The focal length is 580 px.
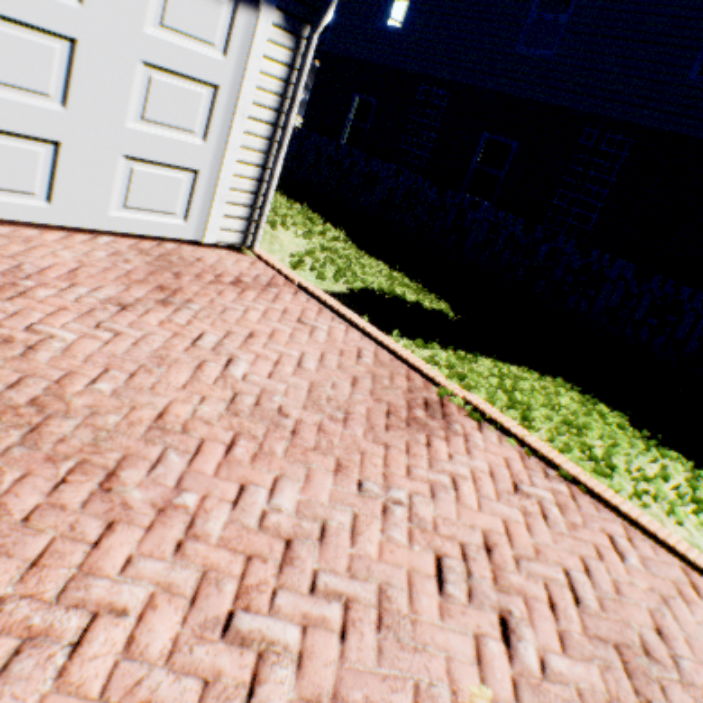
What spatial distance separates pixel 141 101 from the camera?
18.4 ft

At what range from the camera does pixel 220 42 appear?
5791 mm

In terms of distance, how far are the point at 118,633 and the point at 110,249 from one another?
442 centimetres

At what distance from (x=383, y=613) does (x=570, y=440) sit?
308 cm

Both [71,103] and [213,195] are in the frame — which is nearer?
[71,103]

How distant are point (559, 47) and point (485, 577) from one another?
12590 millimetres

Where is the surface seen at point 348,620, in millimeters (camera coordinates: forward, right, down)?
(2720, -16, 1219)

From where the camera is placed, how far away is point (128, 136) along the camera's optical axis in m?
5.69

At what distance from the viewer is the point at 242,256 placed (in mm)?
7093

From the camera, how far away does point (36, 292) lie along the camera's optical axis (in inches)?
176

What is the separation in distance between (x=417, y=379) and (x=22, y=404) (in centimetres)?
333

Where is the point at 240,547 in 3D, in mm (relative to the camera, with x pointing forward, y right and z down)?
(2888, -546, 947)

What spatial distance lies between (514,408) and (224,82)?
178 inches

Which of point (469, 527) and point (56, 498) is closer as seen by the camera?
point (56, 498)

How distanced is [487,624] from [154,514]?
1.75 m

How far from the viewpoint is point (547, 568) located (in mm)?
3578

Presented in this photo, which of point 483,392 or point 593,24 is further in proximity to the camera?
point 593,24

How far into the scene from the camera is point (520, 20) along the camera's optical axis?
12.9 m

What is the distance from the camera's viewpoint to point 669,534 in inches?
170

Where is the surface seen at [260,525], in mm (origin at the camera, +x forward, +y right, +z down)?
(3065, -477, 895)

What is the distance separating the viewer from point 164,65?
18.3ft

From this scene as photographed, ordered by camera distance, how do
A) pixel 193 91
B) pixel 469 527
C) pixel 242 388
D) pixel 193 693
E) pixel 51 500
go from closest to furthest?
1. pixel 193 693
2. pixel 51 500
3. pixel 469 527
4. pixel 242 388
5. pixel 193 91

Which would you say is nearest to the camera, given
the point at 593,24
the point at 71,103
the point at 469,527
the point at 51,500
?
the point at 51,500
